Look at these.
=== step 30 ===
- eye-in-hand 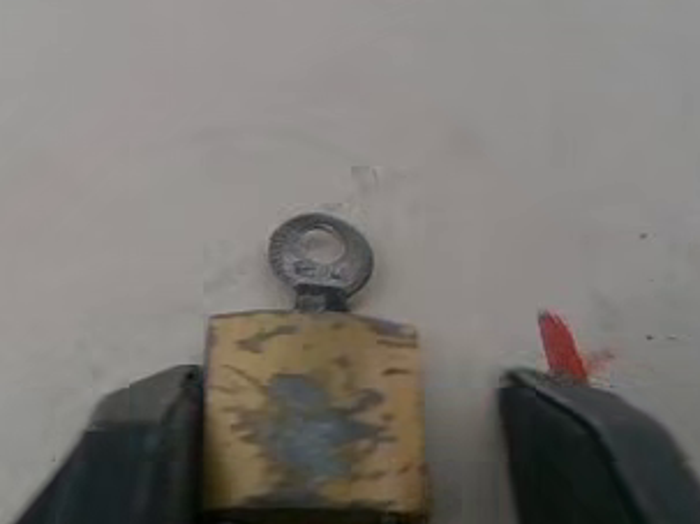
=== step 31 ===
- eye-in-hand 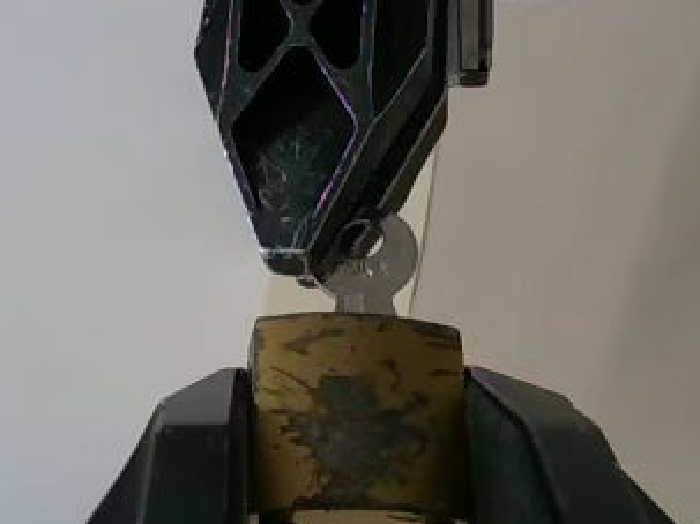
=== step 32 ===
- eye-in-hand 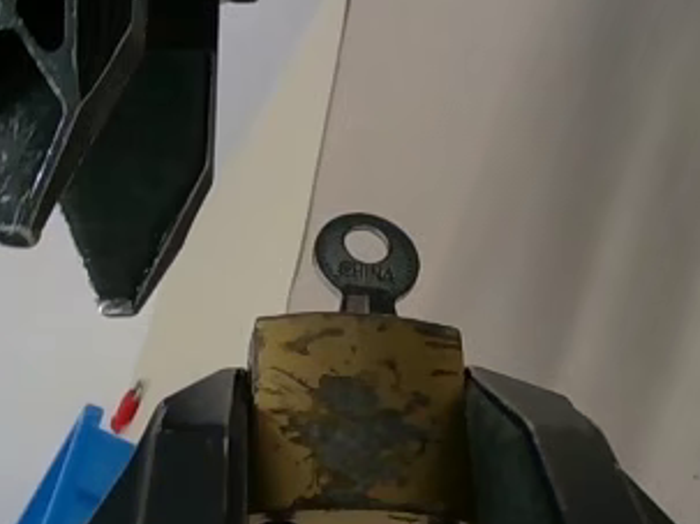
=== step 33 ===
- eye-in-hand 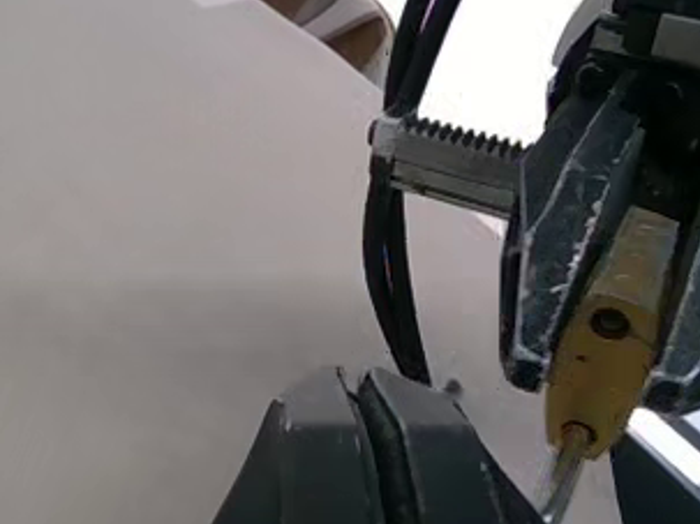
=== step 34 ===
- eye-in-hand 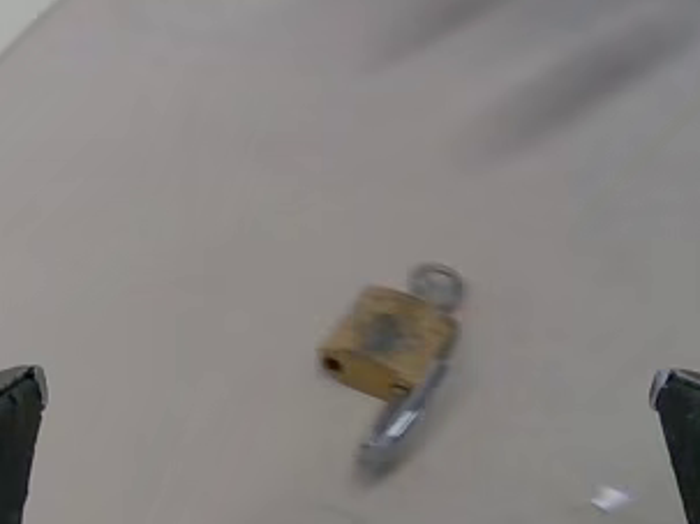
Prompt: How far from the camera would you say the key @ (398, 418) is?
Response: Maybe 18.6cm.

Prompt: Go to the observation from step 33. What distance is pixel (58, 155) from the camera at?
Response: Maybe 30.9cm.

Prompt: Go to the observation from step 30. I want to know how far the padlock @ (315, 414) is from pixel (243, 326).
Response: They're about 1.5cm apart.

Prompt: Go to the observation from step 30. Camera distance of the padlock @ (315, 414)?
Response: I'd say 9.9cm.

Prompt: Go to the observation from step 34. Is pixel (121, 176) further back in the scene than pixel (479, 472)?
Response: yes

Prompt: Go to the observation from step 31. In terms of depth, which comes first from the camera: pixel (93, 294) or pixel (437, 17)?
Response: The closer one is pixel (437, 17).

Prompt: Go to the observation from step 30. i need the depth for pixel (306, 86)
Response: The depth is 13.2cm.

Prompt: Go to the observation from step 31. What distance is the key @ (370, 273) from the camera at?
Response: Roughly 10.1cm.

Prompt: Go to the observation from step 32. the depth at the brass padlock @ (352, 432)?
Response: About 8.8cm.

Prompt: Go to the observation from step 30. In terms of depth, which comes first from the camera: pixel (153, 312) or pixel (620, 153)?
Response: Pixel (153, 312) is nearer the lens.

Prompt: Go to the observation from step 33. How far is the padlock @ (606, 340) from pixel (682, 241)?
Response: I'd say 2.8cm.

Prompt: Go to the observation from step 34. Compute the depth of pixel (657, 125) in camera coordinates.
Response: The depth is 26.2cm.

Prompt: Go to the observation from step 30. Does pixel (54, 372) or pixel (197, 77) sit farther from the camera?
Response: Pixel (197, 77) is deeper.

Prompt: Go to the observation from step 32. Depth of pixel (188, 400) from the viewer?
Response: Its depth is about 8.7cm.

